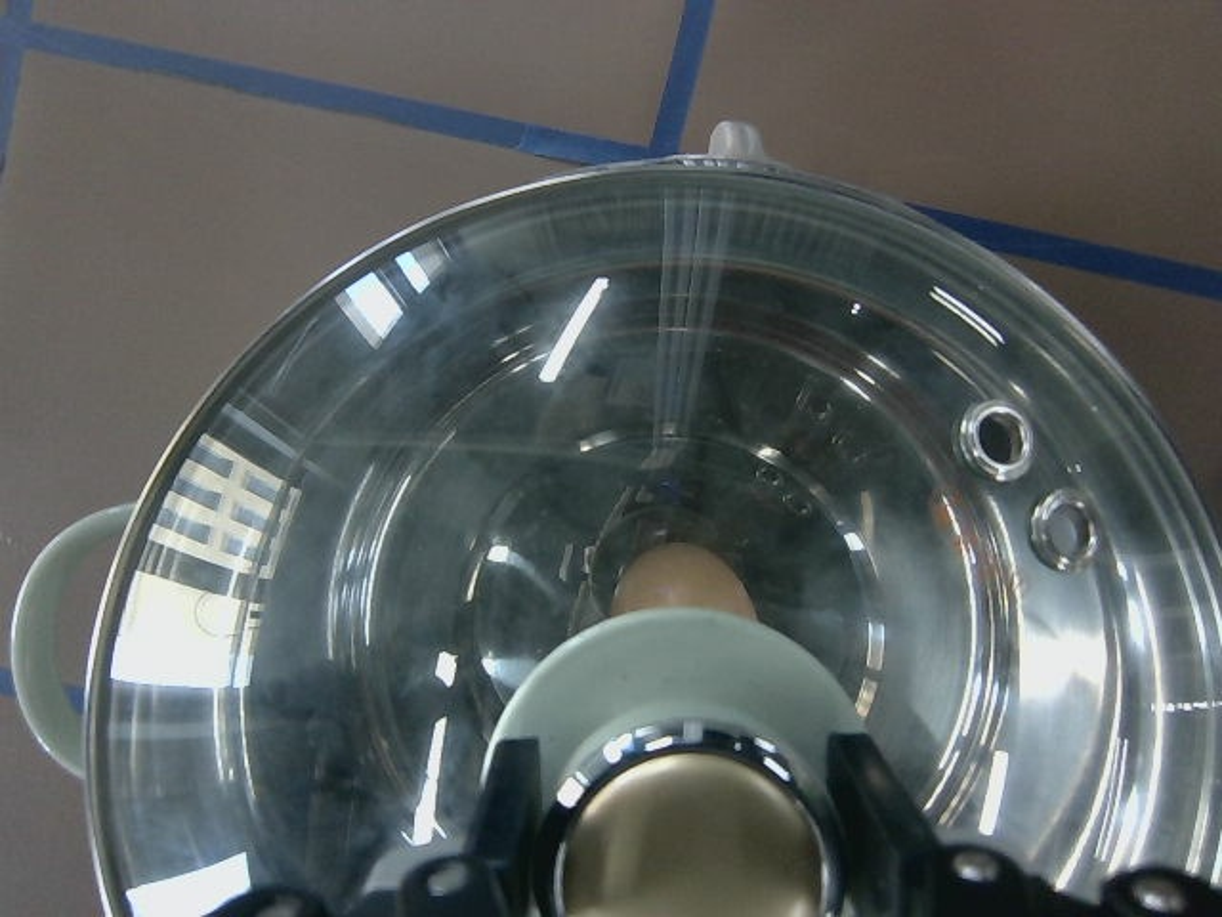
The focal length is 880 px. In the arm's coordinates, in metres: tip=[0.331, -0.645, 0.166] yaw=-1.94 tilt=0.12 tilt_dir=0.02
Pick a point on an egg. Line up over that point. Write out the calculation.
Egg: at (678, 579)
Going straight down, the gripper lands at: (682, 784)
Error right in the picture ≈ 0.001 m
Error up in the picture ≈ 0.024 m
Picture right, in the arm's axes = (cos(yaw), sin(yaw)) = (cos(-1.94), sin(-1.94)) = (-0.361, -0.933)
Picture up, in the arm's axes = (-sin(yaw), cos(yaw)) = (0.933, -0.361)
Move = error right · picture right + error up · picture up = 0.001 · (-0.361, -0.933) + 0.024 · (0.933, -0.361) = (0.022, -0.010) m
Target = tip + move = (0.331, -0.645) + (0.022, -0.010) = (0.353, -0.655) m
Distance to move = √(0.022² + (-0.010)²) = 0.024 m
Already lined up (within 0.02 m)? 0.024 ≥ 0.02, so no
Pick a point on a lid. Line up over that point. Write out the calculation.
Lid: at (438, 497)
Going straight down, the gripper lands at: (682, 784)
Error right in the picture ≈ -0.069 m
Error up in the picture ≈ 0.051 m
Picture right, in the arm's axes = (cos(yaw), sin(yaw)) = (cos(-1.94), sin(-1.94)) = (-0.361, -0.933)
Picture up, in the arm's axes = (-sin(yaw), cos(yaw)) = (0.933, -0.361)
Move = error right · picture right + error up · picture up = -0.069 · (-0.361, -0.933) + 0.051 · (0.933, -0.361) = (0.072, 0.046) m
Target = tip + move = (0.331, -0.645) + (0.072, 0.046) = (0.403, -0.599) m
Distance to move = √(0.072² + 0.046²) = 0.085 m
Already lined up (within 0.02 m)? 0.085 ≥ 0.02, so no
